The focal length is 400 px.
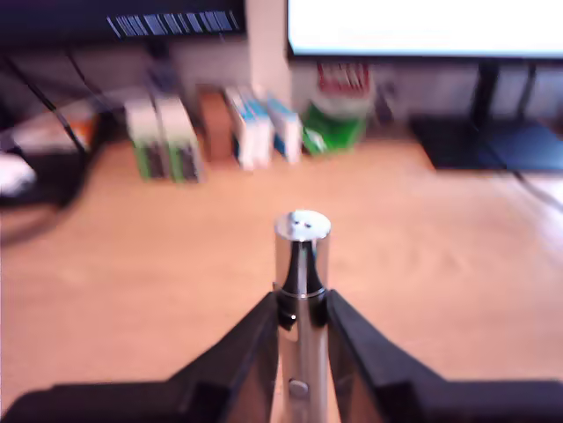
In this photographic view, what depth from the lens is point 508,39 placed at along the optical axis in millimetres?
434

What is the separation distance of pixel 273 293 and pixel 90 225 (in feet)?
1.039

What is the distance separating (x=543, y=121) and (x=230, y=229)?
0.537 m

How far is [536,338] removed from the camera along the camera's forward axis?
27.5 centimetres

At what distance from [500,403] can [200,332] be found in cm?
24.7

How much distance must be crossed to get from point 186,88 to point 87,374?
0.443m

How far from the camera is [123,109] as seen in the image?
565 mm

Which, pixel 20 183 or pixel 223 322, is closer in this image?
pixel 223 322

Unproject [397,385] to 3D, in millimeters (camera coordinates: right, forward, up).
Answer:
(17, 65, -27)

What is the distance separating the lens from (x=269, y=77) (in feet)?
1.940

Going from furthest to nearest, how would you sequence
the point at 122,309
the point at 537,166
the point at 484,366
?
the point at 537,166, the point at 122,309, the point at 484,366

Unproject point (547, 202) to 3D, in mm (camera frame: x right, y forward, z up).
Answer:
(271, 424, 18)

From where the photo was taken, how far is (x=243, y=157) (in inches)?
19.00

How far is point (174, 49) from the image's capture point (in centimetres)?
54.9

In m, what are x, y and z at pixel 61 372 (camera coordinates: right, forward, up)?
(-0.145, 0.251, -0.096)

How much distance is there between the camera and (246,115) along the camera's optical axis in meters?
0.487

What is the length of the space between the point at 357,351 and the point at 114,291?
268mm

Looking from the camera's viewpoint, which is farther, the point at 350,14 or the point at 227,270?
the point at 350,14

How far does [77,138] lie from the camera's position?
0.470m

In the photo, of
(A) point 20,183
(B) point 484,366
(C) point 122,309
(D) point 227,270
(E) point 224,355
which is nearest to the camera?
(E) point 224,355

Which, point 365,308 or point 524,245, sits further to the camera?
point 524,245

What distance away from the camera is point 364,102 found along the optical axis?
0.528m

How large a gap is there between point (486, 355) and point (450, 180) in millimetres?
248
